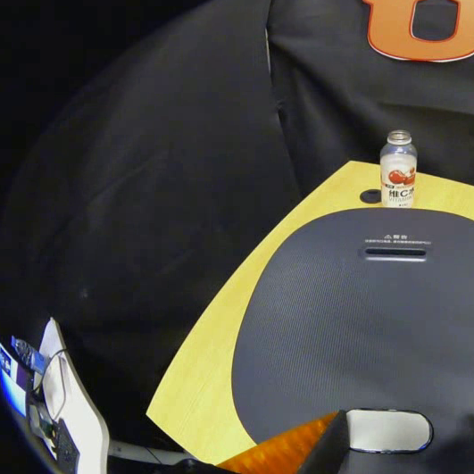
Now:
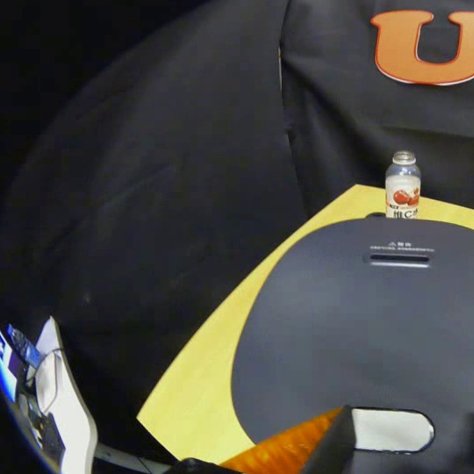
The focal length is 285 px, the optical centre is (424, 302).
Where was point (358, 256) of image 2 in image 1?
[353, 250]
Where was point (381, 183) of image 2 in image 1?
[376, 161]
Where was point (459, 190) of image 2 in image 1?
[456, 165]
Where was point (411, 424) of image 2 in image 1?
[409, 424]
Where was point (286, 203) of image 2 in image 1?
[278, 182]
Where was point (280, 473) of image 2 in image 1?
on the gripper
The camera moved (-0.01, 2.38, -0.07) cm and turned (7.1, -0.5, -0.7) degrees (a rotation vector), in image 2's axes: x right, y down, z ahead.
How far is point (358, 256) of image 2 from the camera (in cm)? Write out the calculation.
Match in image 1: (353, 250)
Lens distortion: too large to triangulate
Estimated depth ≈ 21.2 cm
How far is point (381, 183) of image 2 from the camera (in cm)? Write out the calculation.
Match in image 1: (376, 161)
Lens distortion: too large to triangulate
Estimated depth ≈ 70.9 cm
